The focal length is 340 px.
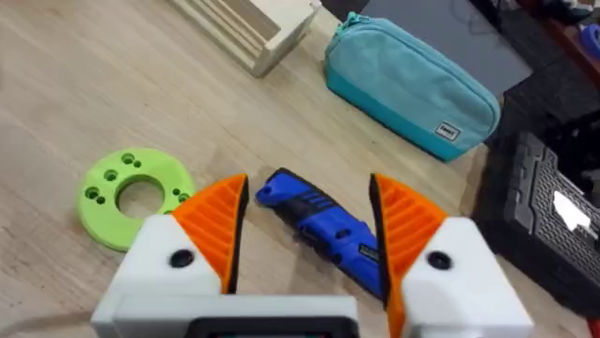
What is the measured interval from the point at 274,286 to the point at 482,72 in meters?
1.267

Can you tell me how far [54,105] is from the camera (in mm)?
301

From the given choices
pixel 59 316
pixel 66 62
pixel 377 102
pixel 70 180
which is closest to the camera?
pixel 59 316

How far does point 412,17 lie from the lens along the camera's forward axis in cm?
127.7

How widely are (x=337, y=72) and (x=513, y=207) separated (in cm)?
26.6

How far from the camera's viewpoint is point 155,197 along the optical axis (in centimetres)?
30.7

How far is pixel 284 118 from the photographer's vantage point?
1.286 feet

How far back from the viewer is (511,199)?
0.415 meters

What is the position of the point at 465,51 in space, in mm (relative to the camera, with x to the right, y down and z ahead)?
(608, -434, 1251)

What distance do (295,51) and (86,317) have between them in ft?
1.143

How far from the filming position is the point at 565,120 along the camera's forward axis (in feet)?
7.626

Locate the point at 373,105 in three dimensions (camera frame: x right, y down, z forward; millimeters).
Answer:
(92, -79, 428)

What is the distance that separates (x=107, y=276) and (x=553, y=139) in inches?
100.72

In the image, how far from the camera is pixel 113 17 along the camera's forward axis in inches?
13.78

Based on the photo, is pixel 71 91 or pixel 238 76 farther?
pixel 238 76

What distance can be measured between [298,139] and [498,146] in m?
0.313

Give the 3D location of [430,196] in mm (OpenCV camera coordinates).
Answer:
(168, 35, 441)

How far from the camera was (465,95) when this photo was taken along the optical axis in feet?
1.319

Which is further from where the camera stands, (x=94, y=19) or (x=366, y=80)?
(x=366, y=80)

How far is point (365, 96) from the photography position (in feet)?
1.383

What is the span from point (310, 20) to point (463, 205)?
0.314 metres

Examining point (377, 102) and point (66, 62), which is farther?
point (377, 102)

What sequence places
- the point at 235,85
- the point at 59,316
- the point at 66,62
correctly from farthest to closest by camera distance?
the point at 235,85, the point at 66,62, the point at 59,316
